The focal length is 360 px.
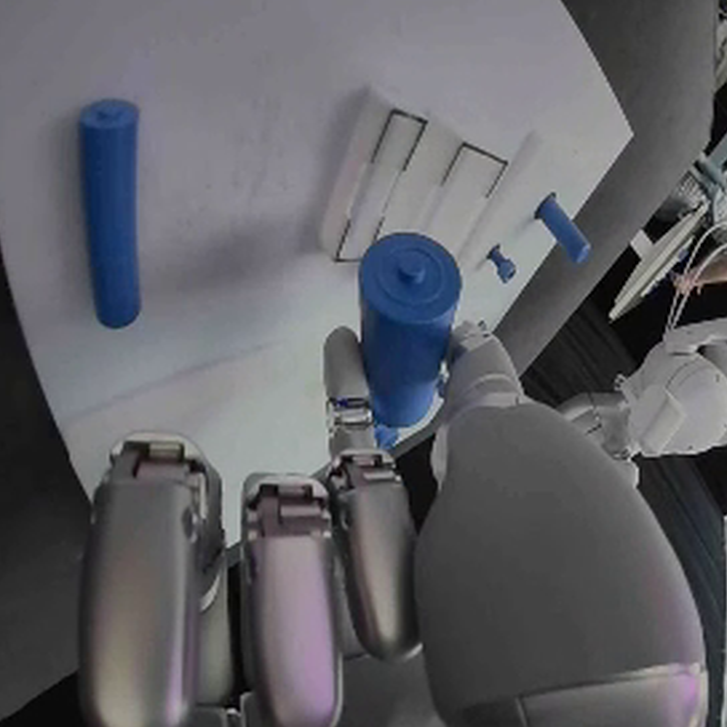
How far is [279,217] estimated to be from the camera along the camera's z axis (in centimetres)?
13.6

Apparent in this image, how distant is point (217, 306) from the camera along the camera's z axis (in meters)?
0.144

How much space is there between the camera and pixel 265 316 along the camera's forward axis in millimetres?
167

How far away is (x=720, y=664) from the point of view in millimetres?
1044

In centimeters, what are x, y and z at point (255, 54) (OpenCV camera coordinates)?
(-3.3, -7.1, 9.0)

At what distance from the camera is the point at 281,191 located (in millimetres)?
128

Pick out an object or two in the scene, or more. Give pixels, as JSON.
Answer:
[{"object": "short blue cylinder", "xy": [410, 322]}]

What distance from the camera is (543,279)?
40.5cm

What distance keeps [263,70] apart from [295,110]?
1.7 centimetres

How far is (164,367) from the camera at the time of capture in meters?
0.144

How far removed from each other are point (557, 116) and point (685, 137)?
367 mm

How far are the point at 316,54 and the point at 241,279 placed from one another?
2.88 inches

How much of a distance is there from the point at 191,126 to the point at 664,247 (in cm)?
177.7

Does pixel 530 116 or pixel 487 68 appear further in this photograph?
pixel 530 116

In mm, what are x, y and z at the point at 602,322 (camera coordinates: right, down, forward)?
(1604, -280, 2110)

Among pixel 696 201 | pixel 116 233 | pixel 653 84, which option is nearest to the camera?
pixel 116 233

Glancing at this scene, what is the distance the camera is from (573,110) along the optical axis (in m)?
0.187

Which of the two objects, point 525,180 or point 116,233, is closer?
point 116,233
